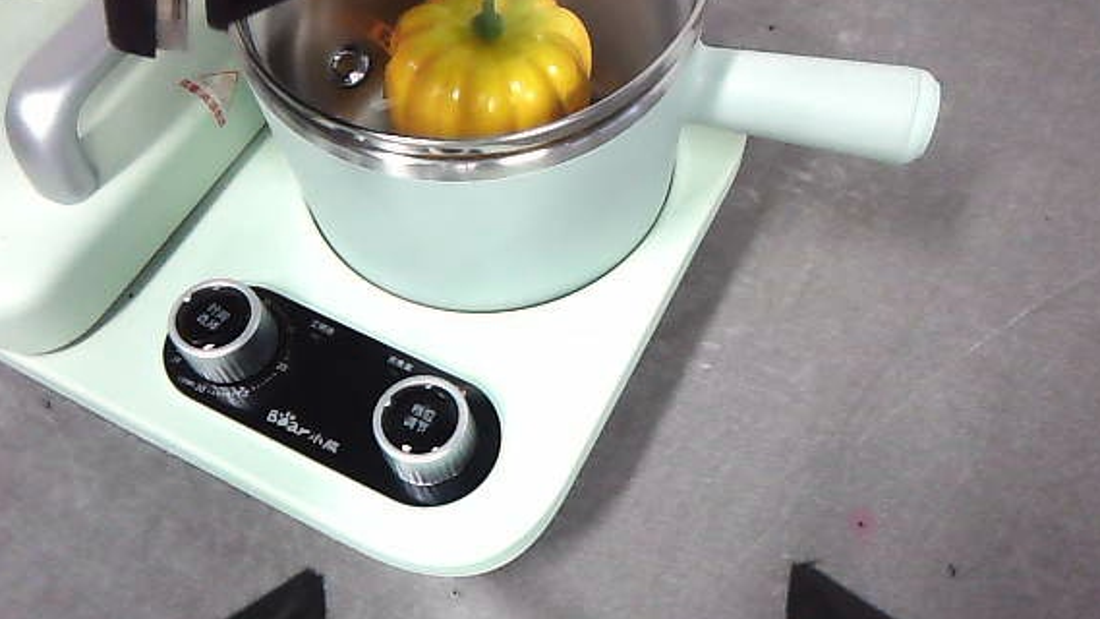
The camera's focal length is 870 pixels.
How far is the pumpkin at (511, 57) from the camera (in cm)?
32.6
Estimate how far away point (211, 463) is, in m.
0.311
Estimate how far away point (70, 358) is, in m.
0.325
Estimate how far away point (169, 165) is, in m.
0.332
